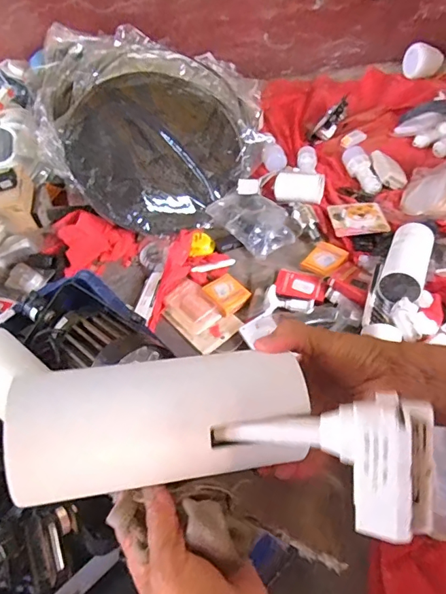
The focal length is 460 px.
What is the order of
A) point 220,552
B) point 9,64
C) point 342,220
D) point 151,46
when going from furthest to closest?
point 9,64, point 151,46, point 342,220, point 220,552

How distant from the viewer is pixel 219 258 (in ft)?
3.460

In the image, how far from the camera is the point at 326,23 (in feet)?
4.457

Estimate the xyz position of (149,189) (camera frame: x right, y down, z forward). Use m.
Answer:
(-0.174, -0.254, 1.087)

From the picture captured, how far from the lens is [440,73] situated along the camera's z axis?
1434 millimetres

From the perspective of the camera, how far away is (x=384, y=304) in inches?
35.44

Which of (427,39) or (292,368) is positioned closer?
(292,368)

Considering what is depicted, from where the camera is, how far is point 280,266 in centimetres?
104.0

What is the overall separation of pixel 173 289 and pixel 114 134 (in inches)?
16.15

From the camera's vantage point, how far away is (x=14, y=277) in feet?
3.430

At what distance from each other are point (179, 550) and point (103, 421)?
8.6 centimetres

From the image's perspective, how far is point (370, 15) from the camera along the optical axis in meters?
1.353

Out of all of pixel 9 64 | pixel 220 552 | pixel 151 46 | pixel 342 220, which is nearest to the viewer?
pixel 220 552

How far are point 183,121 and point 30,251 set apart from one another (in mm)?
493

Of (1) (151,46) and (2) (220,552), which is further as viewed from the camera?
(1) (151,46)

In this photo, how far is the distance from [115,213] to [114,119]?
23.2 cm

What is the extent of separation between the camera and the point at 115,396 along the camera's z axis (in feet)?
0.883

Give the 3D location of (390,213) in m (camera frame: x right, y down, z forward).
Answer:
(0.397, -0.197, 1.091)

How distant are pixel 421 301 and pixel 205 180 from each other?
576 mm

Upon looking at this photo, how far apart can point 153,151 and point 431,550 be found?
96.7 cm

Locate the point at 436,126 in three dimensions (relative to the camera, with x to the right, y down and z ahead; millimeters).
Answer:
(572, -458, 1233)

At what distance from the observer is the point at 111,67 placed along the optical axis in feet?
3.822

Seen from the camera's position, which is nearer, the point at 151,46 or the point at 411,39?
the point at 151,46
